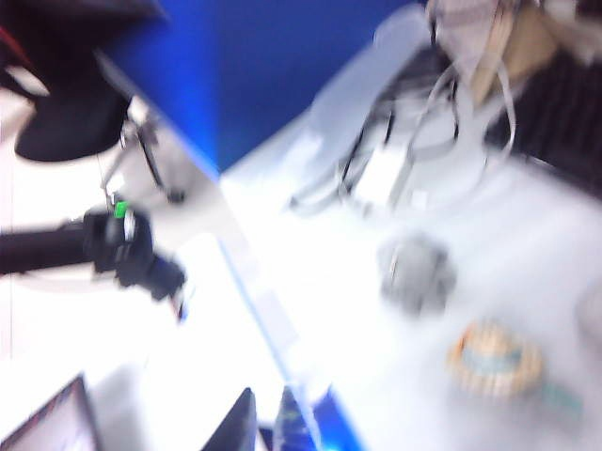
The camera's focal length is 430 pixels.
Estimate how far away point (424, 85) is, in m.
0.579
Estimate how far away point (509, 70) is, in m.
0.485
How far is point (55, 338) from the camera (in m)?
0.656
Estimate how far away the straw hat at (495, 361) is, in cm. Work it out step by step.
Actual size ≈ 5.5 cm
Opposite edges: (478, 392), (512, 335)
Size in the image = √((512 - 478)² + (392 - 335)²) = 66 px
Distance = focal length · actual size / size in the image = 430 · 5.5 / 66 = 35.8 cm
